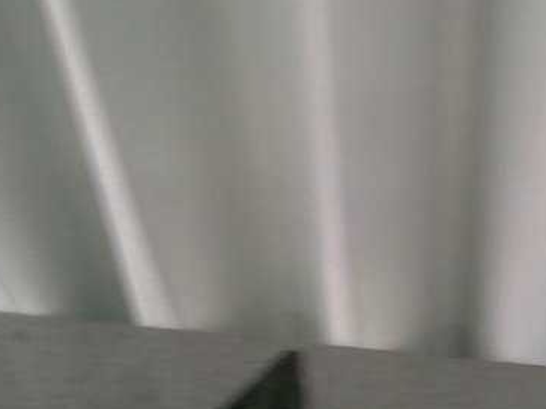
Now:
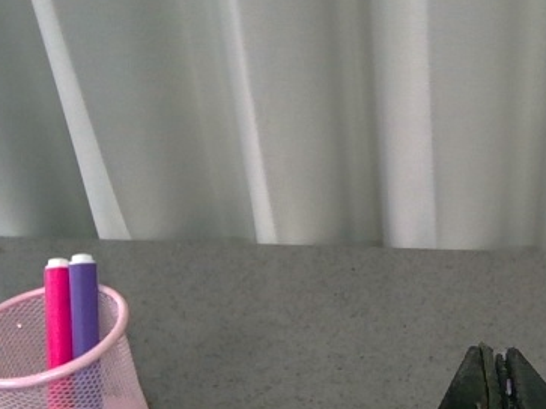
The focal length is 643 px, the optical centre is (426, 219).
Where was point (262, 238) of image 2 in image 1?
[337, 338]
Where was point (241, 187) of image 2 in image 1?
[311, 279]
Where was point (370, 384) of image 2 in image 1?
out of view
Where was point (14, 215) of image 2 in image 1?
[38, 292]
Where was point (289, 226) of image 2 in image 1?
[370, 326]
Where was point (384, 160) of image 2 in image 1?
[495, 263]
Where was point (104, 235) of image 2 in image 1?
[147, 320]
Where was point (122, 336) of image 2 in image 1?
out of view
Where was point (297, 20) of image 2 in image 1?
[401, 97]
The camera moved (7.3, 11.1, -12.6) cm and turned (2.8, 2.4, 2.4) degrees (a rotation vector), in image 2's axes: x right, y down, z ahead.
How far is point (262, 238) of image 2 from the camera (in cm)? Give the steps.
In image 1: (337, 338)
Lens distortion: small
With the camera's turn undone = (337, 338) rotated by (-2.8, -2.4, -2.4) degrees = (314, 376)
Parallax in y = 376 - 238 = 138 px
Pixels from centre = 376 - 219 = 157 px
Depth = (focal length · move down - pixels from centre · move ahead) / parallax = (643 · 11.1 - 157 · (-12.6)) / 138 = (7137.3 - (-1978.2)) / 138 = 9115.5 / 138 = 66.1 cm
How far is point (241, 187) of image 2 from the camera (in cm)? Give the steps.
In image 1: (311, 279)
Lens distortion: small
With the camera's turn undone = (311, 279) rotated by (-2.8, -2.4, -2.4) degrees = (286, 317)
Parallax in y = 317 - 187 = 130 px
Pixels from centre = 317 - 219 = 98 px
Depth = (focal length · move down - pixels from centre · move ahead) / parallax = (643 · 11.1 - 98 · (-12.6)) / 130 = (7137.3 - (-1234.8)) / 130 = 8372.1 / 130 = 64.4 cm
